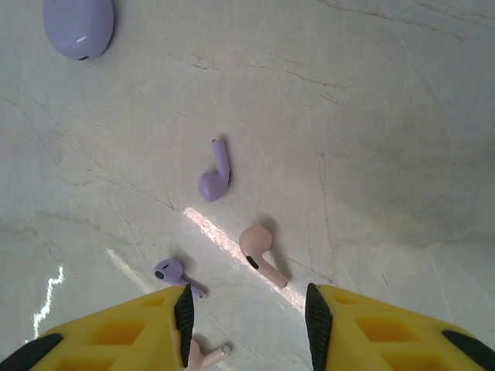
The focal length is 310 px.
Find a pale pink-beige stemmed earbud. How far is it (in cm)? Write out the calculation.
Pixel: (258, 250)
Edges: (251, 226), (270, 280)
Span in the image = sqrt((270 - 251)^2 + (280 - 226)^2) = 57 px
True span: about 2.7 cm
Distance from the camera = focal length * true span / span in the image = 310 * 2.7 / 57 = 14.7 cm
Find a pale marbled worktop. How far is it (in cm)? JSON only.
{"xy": [371, 117], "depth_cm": 12.6}
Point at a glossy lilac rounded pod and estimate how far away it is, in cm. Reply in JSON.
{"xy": [77, 26], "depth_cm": 17.3}
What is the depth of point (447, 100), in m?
0.114
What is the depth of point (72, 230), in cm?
22.4
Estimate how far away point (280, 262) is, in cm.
15.1
